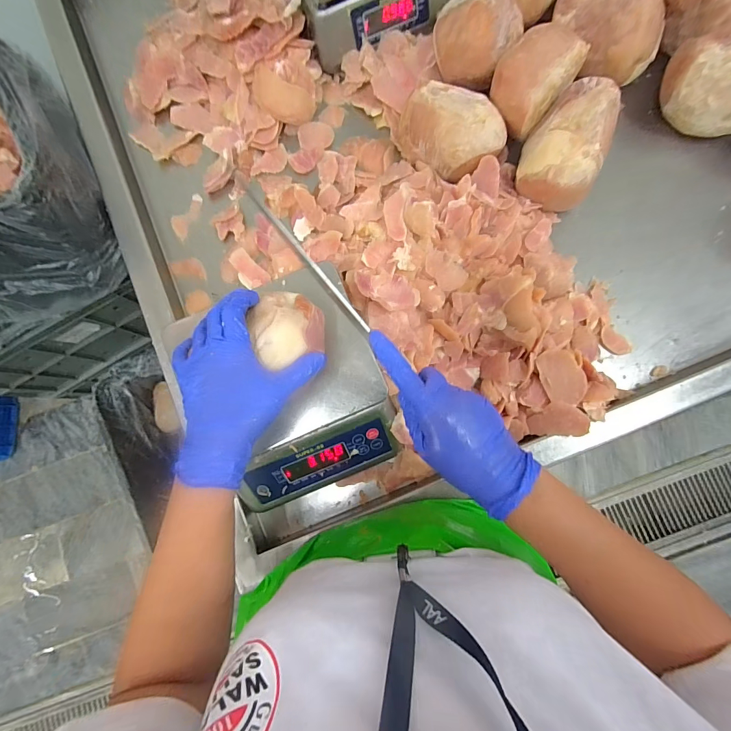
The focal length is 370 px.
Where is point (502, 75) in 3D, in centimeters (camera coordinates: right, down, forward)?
(18.7, -39.5, 50.9)

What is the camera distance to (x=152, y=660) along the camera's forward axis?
29.0cm

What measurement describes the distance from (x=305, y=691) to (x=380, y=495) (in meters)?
0.316

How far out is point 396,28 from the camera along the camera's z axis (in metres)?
0.572

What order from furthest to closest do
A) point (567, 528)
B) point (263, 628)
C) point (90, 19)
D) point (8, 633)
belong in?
point (8, 633) > point (90, 19) > point (567, 528) > point (263, 628)

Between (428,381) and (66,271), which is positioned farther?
(66,271)

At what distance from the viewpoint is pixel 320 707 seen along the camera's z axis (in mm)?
196

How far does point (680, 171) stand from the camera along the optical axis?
58.9cm

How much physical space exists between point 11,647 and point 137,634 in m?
1.710

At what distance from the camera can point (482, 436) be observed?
31.4 centimetres

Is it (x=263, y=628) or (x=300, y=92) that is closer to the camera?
(x=263, y=628)

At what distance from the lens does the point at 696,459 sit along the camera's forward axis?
4.193ft

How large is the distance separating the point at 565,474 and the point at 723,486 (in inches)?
22.46

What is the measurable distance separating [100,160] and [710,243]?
907 millimetres

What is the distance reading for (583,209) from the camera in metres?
0.569

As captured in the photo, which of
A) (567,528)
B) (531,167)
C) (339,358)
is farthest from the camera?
(531,167)

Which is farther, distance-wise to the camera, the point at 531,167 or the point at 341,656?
the point at 531,167

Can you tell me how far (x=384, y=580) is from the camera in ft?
0.903

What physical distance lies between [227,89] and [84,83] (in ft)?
0.700

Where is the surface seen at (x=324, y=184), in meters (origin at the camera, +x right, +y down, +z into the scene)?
(-0.062, -0.278, 0.572)

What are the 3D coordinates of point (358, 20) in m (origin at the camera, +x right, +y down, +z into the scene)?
(-0.010, -0.506, 0.547)

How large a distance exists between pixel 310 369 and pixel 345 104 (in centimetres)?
49.2

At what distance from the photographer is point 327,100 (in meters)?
0.604
